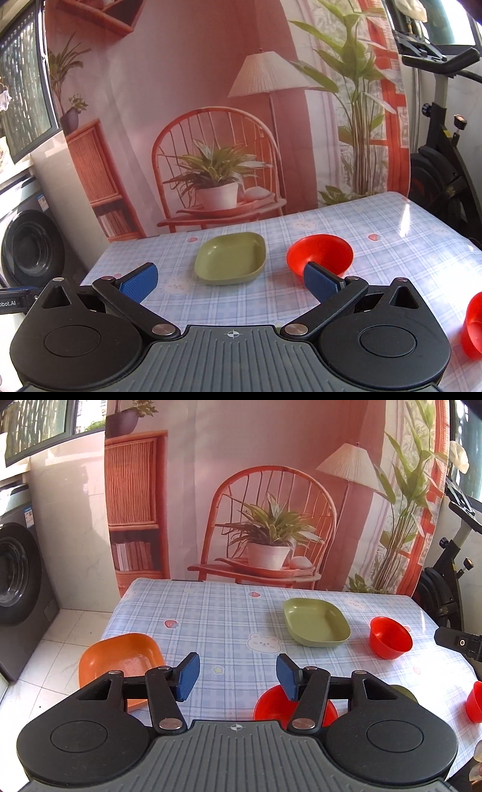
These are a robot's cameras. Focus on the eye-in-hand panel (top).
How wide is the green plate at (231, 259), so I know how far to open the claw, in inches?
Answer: 5.9 inches or so.
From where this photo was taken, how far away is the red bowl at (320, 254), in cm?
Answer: Estimated at 40.9 centimetres.
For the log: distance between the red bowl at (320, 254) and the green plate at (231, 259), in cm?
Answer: My estimate is 19.0 centimetres.
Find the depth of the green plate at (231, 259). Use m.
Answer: Looks like 0.486 metres.
